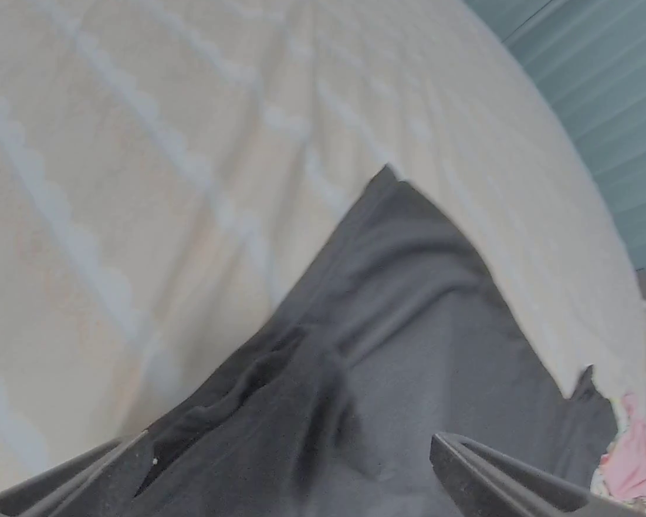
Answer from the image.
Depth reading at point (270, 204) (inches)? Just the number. 7.2
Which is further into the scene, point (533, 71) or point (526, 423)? point (533, 71)
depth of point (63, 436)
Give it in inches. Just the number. 3.6
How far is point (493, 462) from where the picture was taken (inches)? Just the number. 2.6
